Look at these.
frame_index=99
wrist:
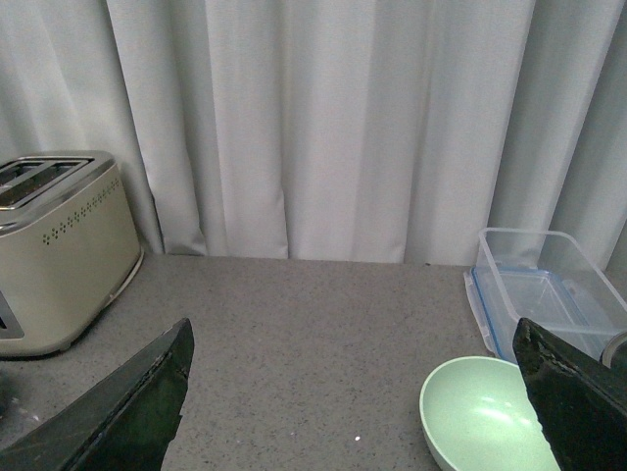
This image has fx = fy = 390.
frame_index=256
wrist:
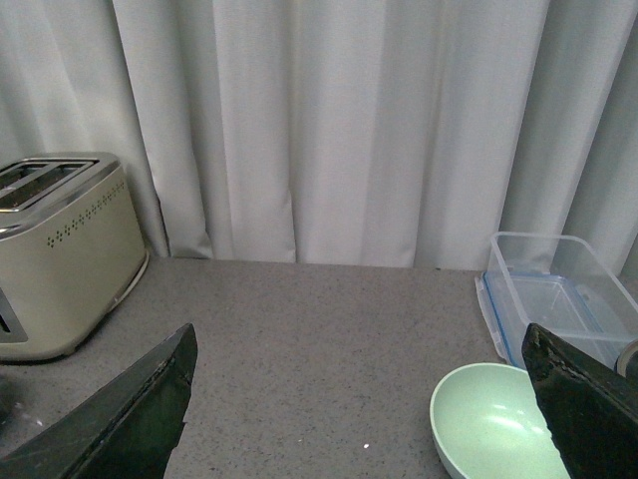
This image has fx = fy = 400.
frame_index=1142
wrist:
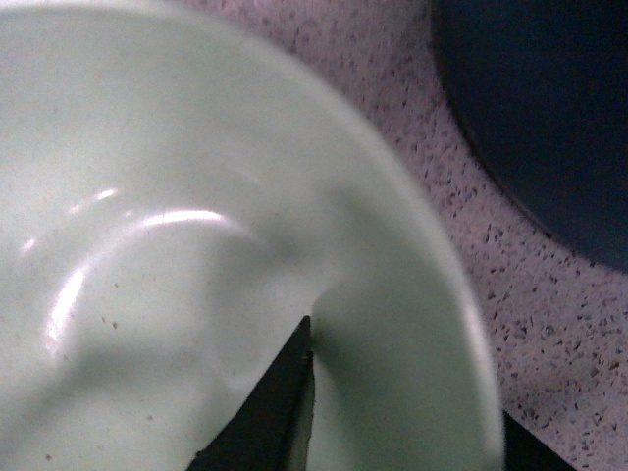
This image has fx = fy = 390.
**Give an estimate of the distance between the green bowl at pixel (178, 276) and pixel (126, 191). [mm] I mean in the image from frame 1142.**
27 millimetres

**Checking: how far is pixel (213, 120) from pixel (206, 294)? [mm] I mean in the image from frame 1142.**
49 millimetres

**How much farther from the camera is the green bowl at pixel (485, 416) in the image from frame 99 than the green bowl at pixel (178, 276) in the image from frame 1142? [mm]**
281 millimetres

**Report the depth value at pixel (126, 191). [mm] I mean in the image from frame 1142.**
101 millimetres

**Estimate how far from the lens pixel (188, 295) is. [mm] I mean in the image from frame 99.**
577 millimetres

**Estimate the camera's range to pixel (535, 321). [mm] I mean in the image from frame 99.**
528 millimetres

